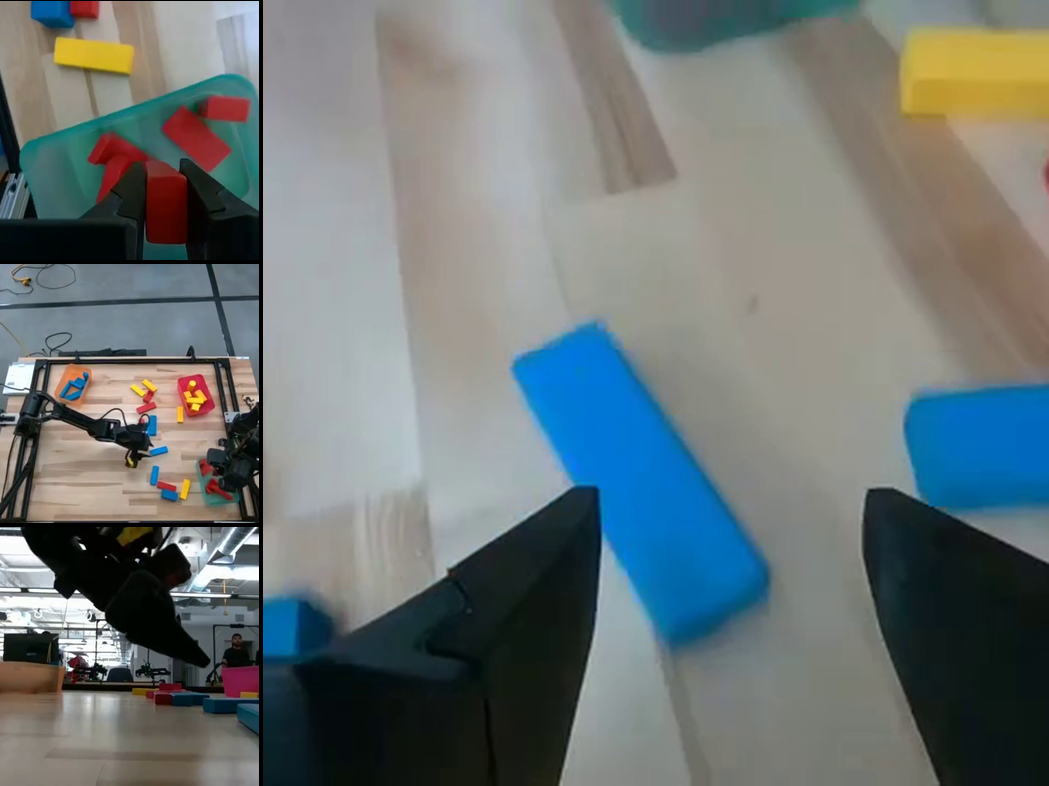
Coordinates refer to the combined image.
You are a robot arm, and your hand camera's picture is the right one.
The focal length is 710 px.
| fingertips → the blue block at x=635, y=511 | 1.7 in |
